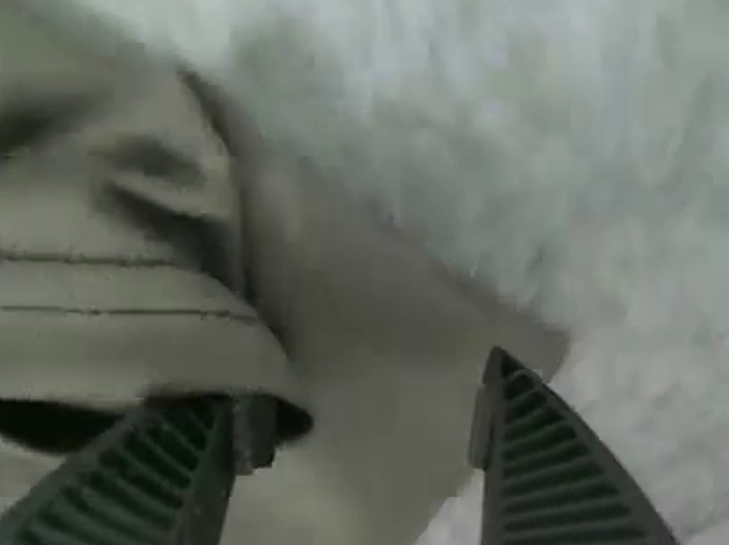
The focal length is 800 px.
- further back: the spot at (x=594, y=373) or the olive shirt seen at (x=15, y=279): spot at (x=594, y=373)
- camera range to the spot at (x=258, y=432) (centimetres): 12.6
- the spot at (x=688, y=407) depth estimate (centimetres): 16.7
- the spot at (x=406, y=121) camera range (centimetres): 14.3
- the spot at (x=493, y=276) distance from lens (centimetres): 15.4
